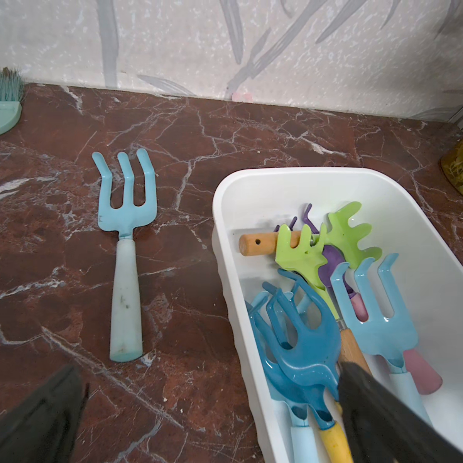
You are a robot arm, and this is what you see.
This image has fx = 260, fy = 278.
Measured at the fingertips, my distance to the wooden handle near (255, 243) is 18.8 cm.
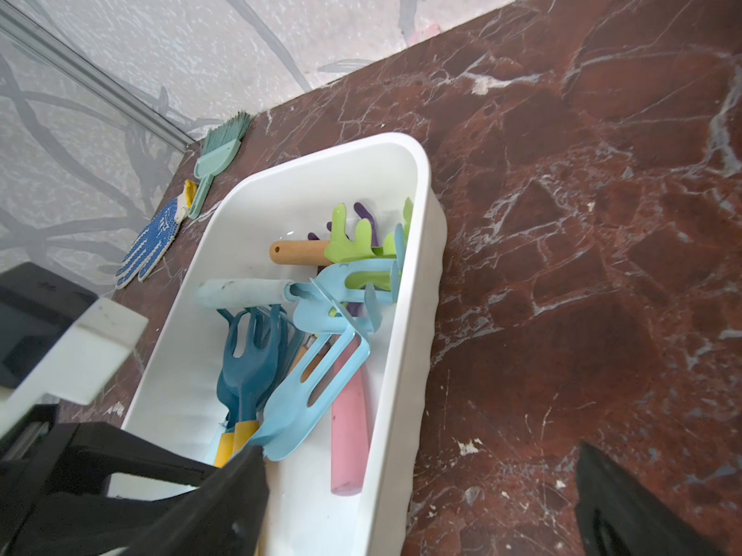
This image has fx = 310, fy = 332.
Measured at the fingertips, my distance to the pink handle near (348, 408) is 13.4 cm.
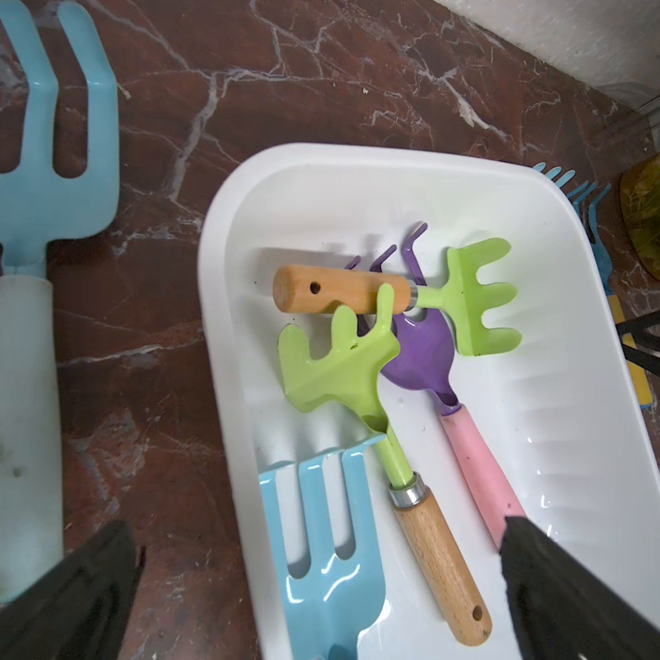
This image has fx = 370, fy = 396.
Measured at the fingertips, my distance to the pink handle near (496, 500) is 17.8 cm.
